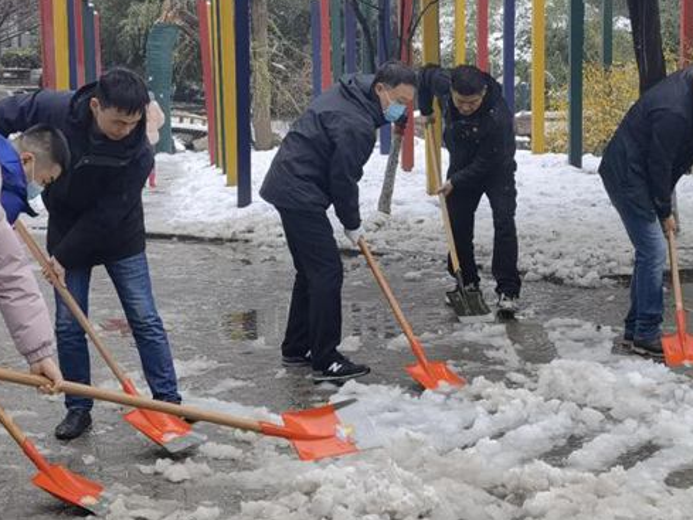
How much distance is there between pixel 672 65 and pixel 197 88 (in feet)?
40.1

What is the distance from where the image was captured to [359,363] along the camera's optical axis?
7.34 metres

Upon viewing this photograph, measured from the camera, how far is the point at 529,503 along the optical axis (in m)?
5.00

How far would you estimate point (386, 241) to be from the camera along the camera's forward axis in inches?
443

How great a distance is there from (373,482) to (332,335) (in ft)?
6.63

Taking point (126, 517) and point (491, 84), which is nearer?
point (126, 517)

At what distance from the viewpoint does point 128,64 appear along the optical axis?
27.8m

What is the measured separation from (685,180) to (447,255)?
4.14 m

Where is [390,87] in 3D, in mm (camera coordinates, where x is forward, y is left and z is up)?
(6972, -213, 835)

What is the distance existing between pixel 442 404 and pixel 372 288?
312cm

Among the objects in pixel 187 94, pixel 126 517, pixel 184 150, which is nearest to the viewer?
pixel 126 517

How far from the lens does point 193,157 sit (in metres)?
18.7

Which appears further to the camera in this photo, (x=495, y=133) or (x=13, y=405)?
(x=495, y=133)

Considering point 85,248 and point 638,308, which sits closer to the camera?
point 85,248

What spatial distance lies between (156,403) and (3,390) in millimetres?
2503

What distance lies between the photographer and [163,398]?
6.29 metres

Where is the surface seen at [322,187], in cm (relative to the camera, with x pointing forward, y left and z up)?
(708, 12, 35)

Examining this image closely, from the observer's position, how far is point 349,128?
6923mm

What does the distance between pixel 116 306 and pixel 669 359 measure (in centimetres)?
365

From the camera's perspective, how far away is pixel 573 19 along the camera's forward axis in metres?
14.2

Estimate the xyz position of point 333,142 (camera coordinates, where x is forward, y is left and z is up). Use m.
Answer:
(6.98, 0.06, 0.57)

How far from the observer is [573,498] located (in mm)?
5010

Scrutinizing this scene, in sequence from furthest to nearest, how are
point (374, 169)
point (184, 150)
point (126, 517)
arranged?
point (184, 150) → point (374, 169) → point (126, 517)
